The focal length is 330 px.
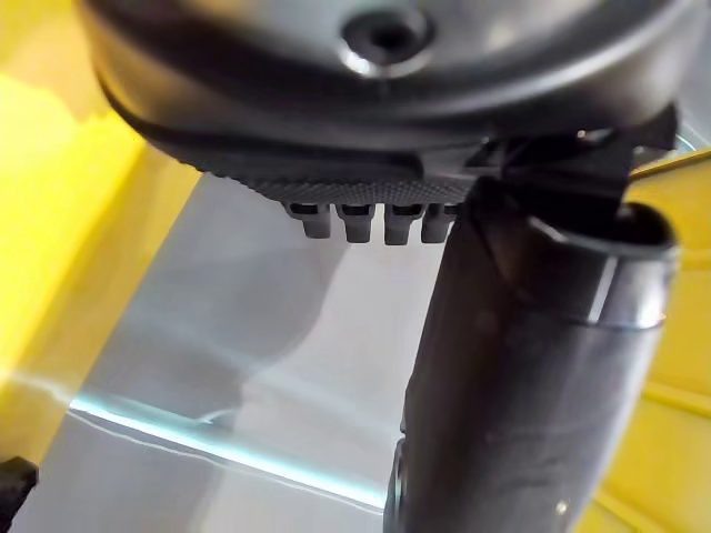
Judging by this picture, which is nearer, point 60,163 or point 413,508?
point 413,508

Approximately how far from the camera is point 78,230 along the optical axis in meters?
0.11

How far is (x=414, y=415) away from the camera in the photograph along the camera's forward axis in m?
0.07

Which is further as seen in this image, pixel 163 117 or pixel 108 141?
pixel 108 141

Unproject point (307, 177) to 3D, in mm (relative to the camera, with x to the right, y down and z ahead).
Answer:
(-12, -20, 62)

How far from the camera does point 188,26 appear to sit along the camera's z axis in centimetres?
4.0

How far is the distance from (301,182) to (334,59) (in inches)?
1.02

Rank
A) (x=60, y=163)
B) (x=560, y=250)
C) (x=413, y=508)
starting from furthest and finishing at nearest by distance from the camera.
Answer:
(x=60, y=163)
(x=413, y=508)
(x=560, y=250)

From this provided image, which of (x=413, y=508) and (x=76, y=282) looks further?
(x=76, y=282)

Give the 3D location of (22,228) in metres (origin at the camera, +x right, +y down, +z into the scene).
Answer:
(-0.104, -0.017, 0.097)

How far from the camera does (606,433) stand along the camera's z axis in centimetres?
5.1

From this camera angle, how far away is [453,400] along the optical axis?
0.06 m

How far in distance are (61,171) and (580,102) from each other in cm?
12.8

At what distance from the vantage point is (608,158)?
0.05 meters

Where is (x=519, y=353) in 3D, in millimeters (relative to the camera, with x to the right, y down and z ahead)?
(21, 10, 47)

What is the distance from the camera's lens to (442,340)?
0.06 m

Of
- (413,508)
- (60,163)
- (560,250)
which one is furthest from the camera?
(60,163)

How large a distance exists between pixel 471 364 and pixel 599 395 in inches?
0.72

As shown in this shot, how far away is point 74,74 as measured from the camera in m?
0.09

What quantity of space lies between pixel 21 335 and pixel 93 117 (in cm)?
8.9

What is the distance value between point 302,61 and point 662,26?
0.04 meters

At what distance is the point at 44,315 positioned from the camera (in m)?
0.13
